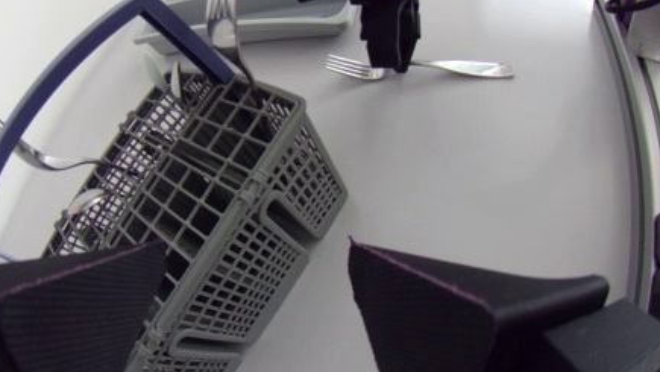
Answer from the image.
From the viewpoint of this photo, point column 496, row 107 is 0.284 metres away.
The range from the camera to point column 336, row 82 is 0.352 metres.
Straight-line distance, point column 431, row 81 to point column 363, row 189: 0.129 metres.
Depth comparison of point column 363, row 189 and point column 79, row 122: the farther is point column 79, row 122.
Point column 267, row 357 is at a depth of 0.245 metres.
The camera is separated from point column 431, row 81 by 0.317 metres.
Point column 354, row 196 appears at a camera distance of 0.289 metres.
